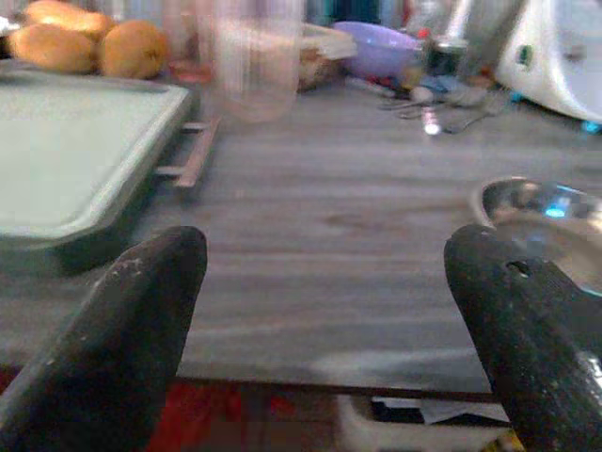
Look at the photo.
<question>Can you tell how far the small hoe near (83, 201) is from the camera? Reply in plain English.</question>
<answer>This photo doesn't show any small hoe.</answer>
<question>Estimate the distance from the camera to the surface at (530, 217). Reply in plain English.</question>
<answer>Estimated at 29.3 centimetres.</answer>
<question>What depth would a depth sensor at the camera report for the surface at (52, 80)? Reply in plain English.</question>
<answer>I'd estimate 36.7 centimetres.</answer>
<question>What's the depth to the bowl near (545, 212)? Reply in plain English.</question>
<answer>Close to 29.4 centimetres.</answer>
